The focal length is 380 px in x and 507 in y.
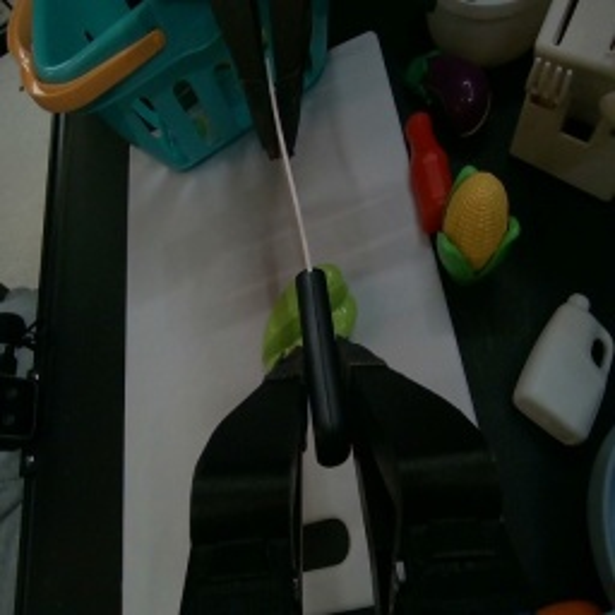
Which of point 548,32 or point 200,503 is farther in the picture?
point 548,32

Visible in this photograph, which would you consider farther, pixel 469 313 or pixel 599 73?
pixel 469 313

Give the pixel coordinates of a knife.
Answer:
(289, 178)

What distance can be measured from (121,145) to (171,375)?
24.2 centimetres

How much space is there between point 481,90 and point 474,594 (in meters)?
0.295

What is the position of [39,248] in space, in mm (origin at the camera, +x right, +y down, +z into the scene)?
(-303, -52, 424)

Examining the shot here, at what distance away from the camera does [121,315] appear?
0.363 meters

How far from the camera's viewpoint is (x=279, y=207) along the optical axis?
34.6cm

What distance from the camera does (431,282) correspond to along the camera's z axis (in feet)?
0.945

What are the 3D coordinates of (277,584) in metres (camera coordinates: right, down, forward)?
(-0.005, 0.037, 0.066)

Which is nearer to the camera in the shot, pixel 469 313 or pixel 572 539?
pixel 572 539

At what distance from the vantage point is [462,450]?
7.6 cm

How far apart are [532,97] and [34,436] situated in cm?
44.1

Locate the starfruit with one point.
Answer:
(332, 308)

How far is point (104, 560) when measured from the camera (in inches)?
11.51

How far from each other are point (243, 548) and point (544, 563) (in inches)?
9.01

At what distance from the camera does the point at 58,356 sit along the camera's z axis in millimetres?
367

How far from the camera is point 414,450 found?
0.252 ft

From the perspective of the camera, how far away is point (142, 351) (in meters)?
0.341
